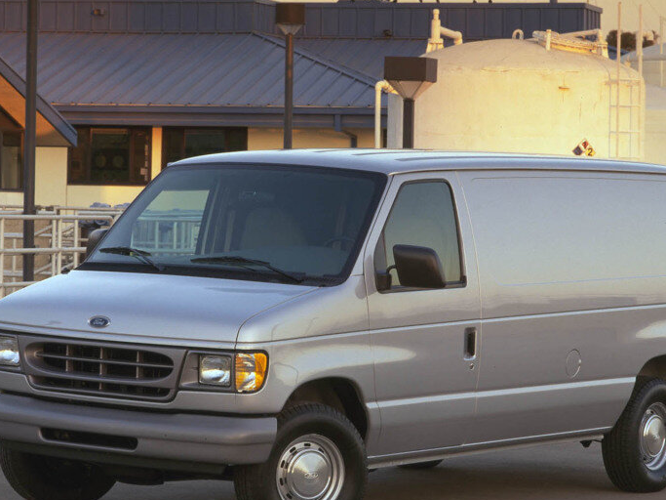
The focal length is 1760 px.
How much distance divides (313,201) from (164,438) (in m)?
1.69

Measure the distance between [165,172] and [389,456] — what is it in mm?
2183

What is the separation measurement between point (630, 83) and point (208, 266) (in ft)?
66.6

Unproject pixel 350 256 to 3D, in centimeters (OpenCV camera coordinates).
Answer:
(9, 3, 909)

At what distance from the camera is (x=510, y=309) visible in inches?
388

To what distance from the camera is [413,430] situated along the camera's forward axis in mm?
9286

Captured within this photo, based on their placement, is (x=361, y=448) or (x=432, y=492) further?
(x=432, y=492)

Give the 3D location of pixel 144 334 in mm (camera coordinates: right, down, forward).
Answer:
(-915, 410, 8562)

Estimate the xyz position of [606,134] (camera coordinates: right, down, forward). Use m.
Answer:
(4.37, -1.85, 28.21)

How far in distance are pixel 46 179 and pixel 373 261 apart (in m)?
36.1

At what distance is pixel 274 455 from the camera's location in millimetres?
8501

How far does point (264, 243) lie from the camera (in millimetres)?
9342

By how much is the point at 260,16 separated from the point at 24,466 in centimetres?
4374

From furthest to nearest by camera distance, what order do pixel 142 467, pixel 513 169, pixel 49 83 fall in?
pixel 49 83 > pixel 513 169 > pixel 142 467

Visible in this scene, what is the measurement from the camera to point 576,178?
10582 millimetres

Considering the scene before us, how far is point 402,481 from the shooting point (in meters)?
11.0

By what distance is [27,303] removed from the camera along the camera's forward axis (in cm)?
908

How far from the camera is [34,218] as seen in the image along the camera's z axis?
60.7 ft

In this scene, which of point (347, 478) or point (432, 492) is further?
point (432, 492)

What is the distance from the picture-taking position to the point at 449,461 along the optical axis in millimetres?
11996

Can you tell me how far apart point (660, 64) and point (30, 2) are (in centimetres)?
2476

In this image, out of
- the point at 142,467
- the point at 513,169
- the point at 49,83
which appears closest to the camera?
the point at 142,467

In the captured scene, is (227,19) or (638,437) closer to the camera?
(638,437)
